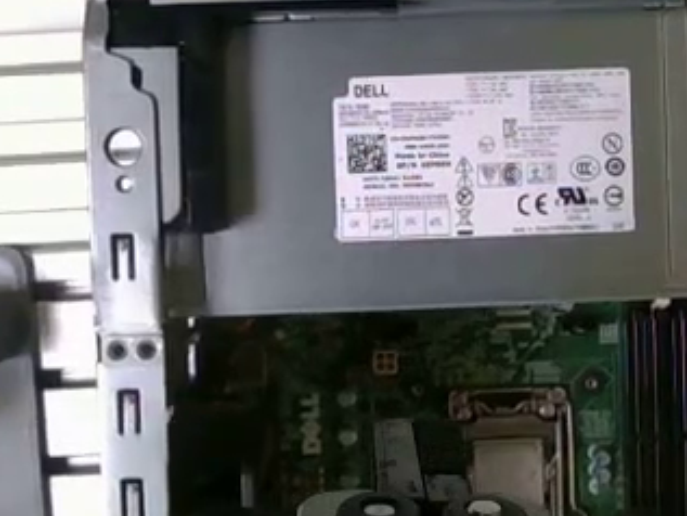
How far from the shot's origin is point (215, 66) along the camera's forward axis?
217 millimetres

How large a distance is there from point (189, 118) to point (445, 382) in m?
0.20

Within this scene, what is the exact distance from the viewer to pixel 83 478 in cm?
39.2

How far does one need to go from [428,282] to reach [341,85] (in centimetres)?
5.6

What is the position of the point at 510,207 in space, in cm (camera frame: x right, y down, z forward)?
(4.4, -1.3, 22.3)

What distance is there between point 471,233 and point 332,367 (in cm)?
16.2

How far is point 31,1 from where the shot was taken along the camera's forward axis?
0.37 meters

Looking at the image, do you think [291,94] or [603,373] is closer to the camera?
[291,94]

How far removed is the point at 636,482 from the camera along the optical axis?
37.5 cm

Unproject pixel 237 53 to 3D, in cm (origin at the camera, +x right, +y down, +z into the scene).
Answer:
(-2.7, -5.3, 21.8)

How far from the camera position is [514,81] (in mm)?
220

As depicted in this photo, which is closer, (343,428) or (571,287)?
(571,287)

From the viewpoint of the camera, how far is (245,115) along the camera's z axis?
0.22 m

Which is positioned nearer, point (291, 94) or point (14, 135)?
point (291, 94)

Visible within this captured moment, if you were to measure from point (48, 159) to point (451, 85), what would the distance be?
223 millimetres

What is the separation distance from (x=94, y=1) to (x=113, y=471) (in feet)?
0.38

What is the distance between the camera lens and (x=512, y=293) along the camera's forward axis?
0.23 m

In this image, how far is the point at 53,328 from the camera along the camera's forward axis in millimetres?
385

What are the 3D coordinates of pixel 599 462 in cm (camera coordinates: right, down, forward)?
(10.9, 8.7, 37.2)

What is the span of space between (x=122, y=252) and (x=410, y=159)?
76 millimetres

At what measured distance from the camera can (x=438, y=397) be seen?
0.37m
